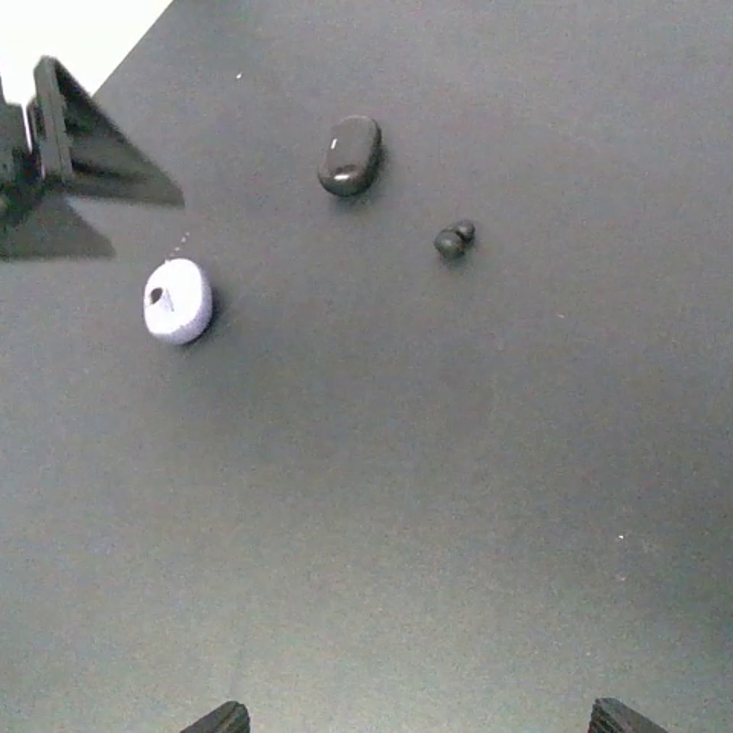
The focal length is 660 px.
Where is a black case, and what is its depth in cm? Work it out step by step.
Position in the image: (350, 154)
Opposite edges: (328, 149), (379, 164)
Size in the image = √((379 - 328)² + (164 - 149)²) = 53 px
True size ≈ 3.8 cm
Depth = focal length · true size / size in the image = 660 · 3.8 / 53 = 47.3 cm
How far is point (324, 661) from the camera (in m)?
0.31
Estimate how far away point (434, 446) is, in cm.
34.2
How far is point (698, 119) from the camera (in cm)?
39.0
